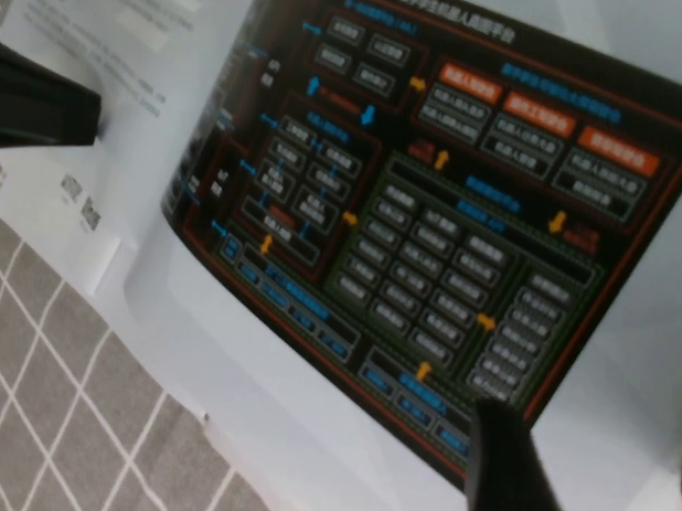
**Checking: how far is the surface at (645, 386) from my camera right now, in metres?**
0.145m from the camera.

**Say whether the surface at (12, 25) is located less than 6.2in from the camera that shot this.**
No.

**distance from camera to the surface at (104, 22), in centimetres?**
Approximately 27.0cm.

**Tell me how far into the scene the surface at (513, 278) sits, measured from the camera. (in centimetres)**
16.4cm.

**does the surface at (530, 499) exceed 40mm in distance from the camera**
Yes.

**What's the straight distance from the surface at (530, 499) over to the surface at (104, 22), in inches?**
10.0in or so.

